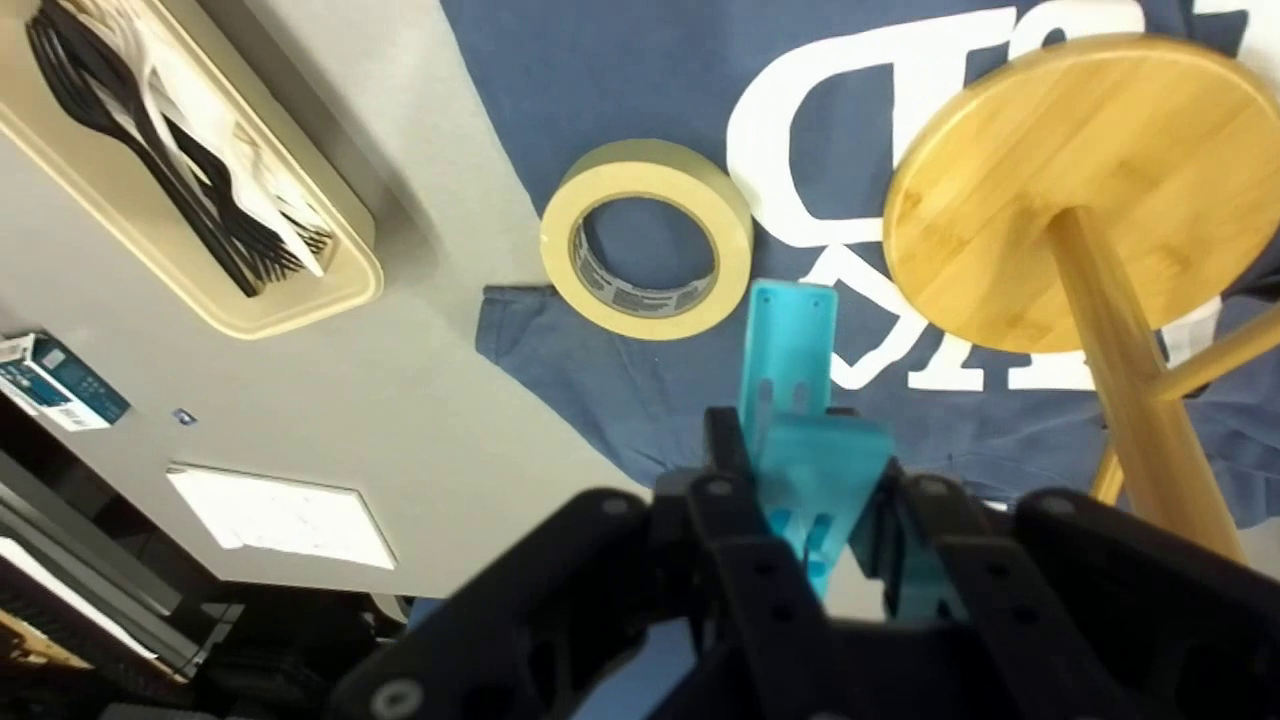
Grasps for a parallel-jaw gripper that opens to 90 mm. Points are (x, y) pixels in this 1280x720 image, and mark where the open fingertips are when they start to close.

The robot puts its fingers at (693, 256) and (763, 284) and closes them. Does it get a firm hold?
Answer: Yes

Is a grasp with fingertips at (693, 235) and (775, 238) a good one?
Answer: Yes

